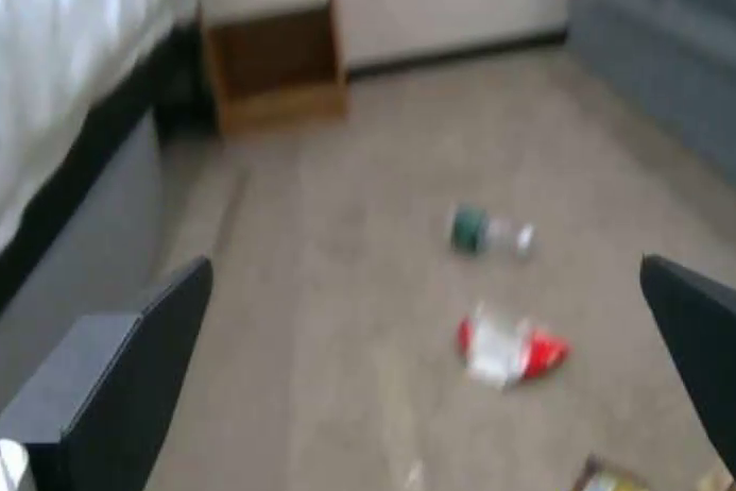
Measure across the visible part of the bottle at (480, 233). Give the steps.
True size ≈ 14.9 cm
Edges: (452, 225), (532, 248)
Apparent size = sqrt((532 - 452)^2 + (248 - 225)^2) = 83 px
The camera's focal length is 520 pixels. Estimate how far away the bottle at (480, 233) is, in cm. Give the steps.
Depth = focal length * true size / apparent size = 520 * 14.9 / 83 = 93.3 cm
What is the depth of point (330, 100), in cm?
162.6
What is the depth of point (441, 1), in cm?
183.5
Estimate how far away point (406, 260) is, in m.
1.017
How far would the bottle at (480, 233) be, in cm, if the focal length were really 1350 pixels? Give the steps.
Depth = focal length * true size / apparent size = 1350 * 14.9 / 83 = 242.3 cm
